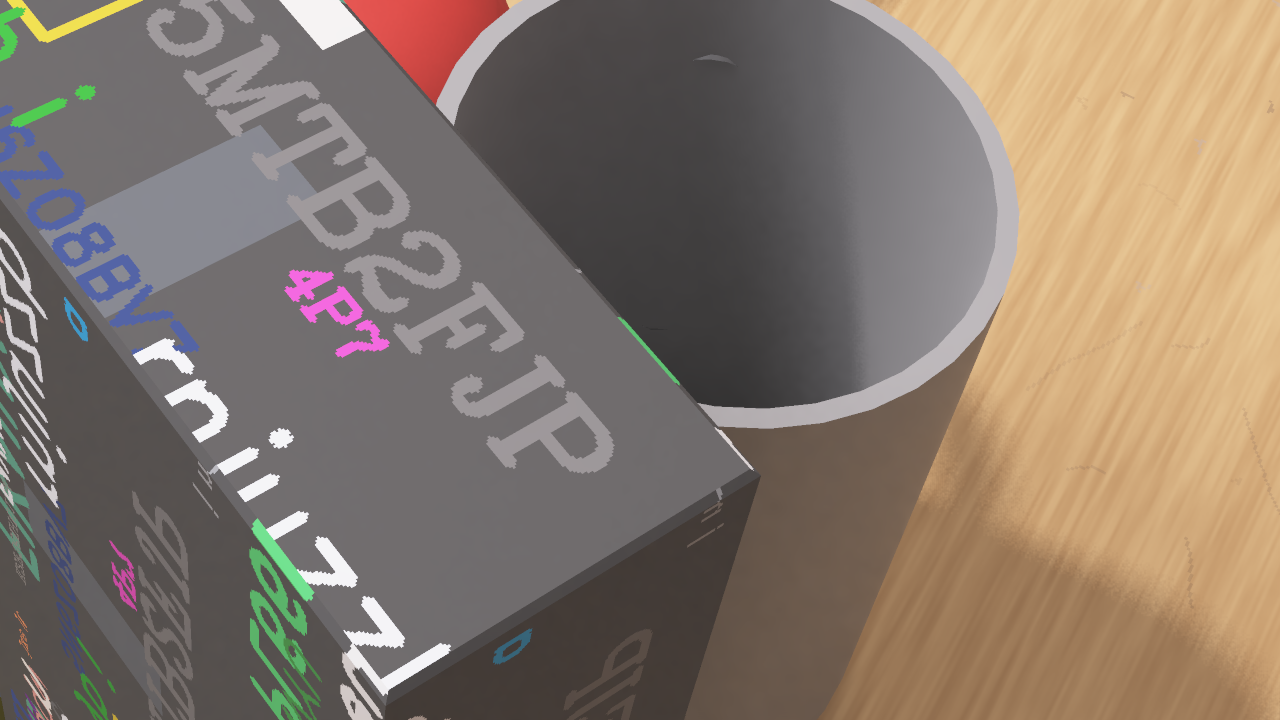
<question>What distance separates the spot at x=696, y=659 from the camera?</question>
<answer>Approx. 10.0 inches</answer>
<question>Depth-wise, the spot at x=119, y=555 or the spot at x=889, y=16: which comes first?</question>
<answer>The spot at x=119, y=555</answer>
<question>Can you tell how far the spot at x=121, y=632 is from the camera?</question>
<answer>Approx. 10.8 inches</answer>
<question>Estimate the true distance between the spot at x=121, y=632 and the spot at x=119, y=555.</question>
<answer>Approx. 0.7 inches</answer>
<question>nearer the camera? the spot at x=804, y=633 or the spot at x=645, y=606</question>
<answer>The spot at x=645, y=606</answer>
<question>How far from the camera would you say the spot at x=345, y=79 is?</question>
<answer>Approx. 9.6 inches</answer>
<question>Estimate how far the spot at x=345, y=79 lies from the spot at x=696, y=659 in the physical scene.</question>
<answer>Approx. 2.7 inches</answer>
